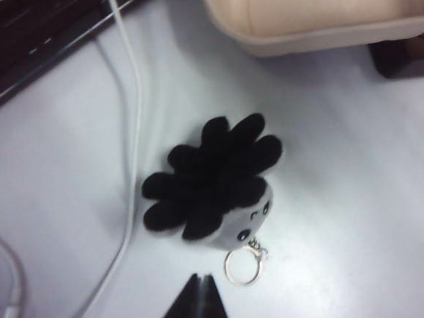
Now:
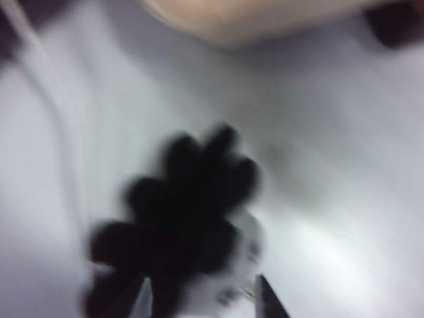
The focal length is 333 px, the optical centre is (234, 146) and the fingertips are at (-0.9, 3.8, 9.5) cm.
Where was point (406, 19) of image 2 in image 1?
[400, 56]
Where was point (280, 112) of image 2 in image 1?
[295, 114]
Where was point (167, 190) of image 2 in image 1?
[207, 155]
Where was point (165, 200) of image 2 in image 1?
[205, 161]
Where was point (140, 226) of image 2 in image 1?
[181, 176]
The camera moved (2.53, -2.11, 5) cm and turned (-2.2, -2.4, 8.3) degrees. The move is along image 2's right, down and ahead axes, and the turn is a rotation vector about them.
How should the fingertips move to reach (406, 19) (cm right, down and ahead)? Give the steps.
Match in image 1: (400, 56)
Lens distortion: small
Corrected for the turn = (400, 56) rotated by (2.2, 2.4, -8.3) degrees = (404, 15)
Disparity in y = 15 − 19 = -4 px, too small to triangulate
Depth ≈ 20.6 cm
Right of the camera = (x − centre x) × depth / focal length = (406 − 234) × 20.6 / 333 = 10.6 cm
Down from the camera = (y − centre y) × depth / focal length = (19 − 146) × 20.6 / 333 = -7.9 cm
Offset = (right, down, depth) − fingertips = (10.6, -7.9, 20.6) − (-0.9, 3.8, 9.5) = (11.5, -11.7, 11.1) cm
Is that point where the fingertips would close? no
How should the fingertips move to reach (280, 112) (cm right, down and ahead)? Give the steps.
Match in image 1: (295, 114)
Lens distortion: small
Corrected for the turn = (295, 114) rotated by (2.2, 2.4, -8.3) degrees = (304, 91)
Disparity in x = 304 − 280 = 24 px
Pixels from centre = 304 − 234 = 70 px
Depth = (focal length × move right − pixels from centre × move ahead) / disparity = (333 × 2.53 − 70 × 5) / 24 = (842.49 − 350) / 24 = 492.49 / 24 = 20.5 cm
Right of the camera = (x − centre x) × depth / focal length = (280 − 234) × 20.5 / 333 = 2.8 cm
Down from the camera = (y − centre y) × depth / focal length = (112 − 146) × 20.5 / 333 = -2.1 cm
Offset = (right, down, depth) − fingertips = (2.8, -2.1, 20.5) − (-0.9, 3.8, 9.5) = (3.7, -5.9, 11.0) cm
Is that point where the fingertips would close? no
